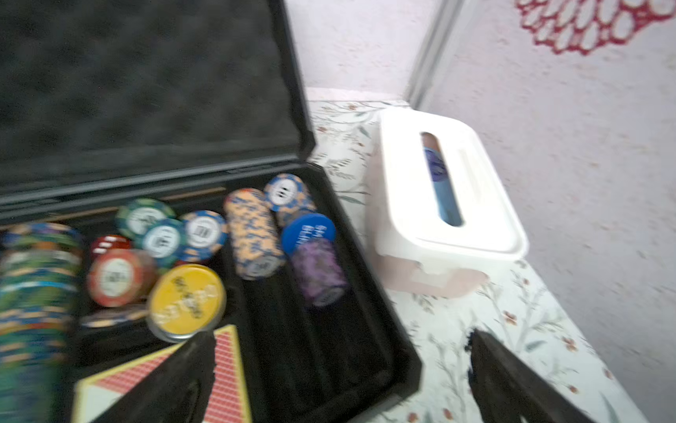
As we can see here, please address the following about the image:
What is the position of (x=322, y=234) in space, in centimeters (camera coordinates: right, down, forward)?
(-1.4, 1.9, 24.5)

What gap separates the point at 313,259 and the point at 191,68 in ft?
0.733

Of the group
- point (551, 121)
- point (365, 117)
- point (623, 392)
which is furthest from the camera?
point (365, 117)

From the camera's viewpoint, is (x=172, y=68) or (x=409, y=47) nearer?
(x=172, y=68)

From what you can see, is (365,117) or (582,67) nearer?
(582,67)

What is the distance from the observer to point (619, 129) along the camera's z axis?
0.904 feet

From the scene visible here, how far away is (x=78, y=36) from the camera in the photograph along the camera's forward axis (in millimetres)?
236

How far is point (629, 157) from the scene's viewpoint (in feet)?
0.891

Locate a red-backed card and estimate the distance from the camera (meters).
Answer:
[226,379], 0.184 meters

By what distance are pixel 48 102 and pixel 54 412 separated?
22.0 centimetres

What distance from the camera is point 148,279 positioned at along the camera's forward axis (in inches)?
8.34

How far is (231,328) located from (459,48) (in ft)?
1.747

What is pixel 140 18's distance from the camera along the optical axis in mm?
258

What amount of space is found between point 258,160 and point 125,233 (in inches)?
5.06

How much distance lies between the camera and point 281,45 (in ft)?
1.017

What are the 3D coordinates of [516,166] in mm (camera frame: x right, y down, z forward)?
(268, -63, 388)

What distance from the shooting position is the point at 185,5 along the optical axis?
0.907ft

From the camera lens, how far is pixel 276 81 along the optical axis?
0.307 metres
